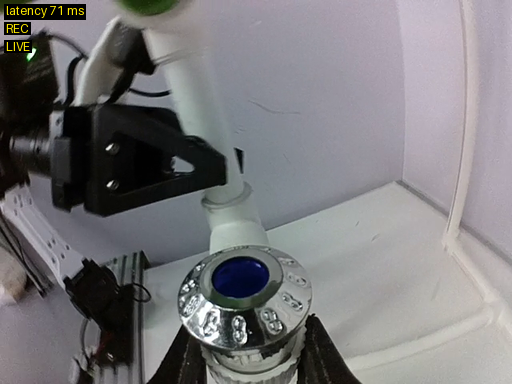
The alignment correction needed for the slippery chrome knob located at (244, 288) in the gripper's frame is 0.2 inches left and 1.2 inches up.
